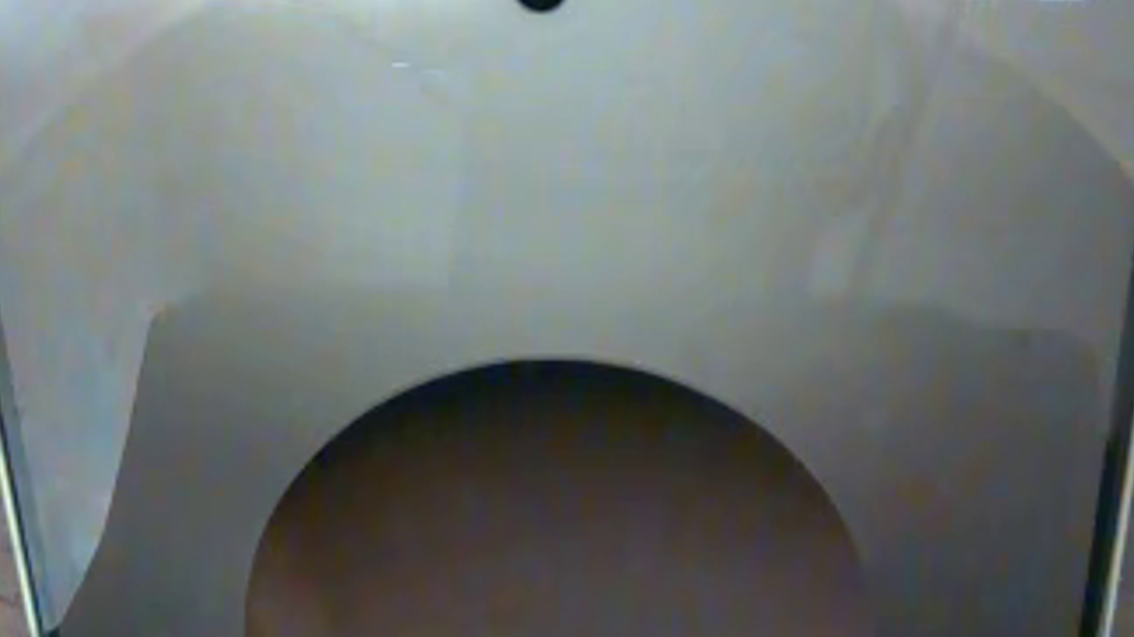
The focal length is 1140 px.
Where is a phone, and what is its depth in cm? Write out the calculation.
Location: (565, 225)
Endpoints: (1, 466), (1131, 451)
Span in the image = sqrt((1131 - 1)**2 + (466 - 451)**2) = 1130 px
Actual span ~ 8.4 cm
Depth = focal length * actual span / span in the image = 1140 * 8.4 / 1130 = 8.5 cm
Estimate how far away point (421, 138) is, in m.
0.077
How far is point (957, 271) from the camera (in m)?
0.079
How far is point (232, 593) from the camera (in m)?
0.087
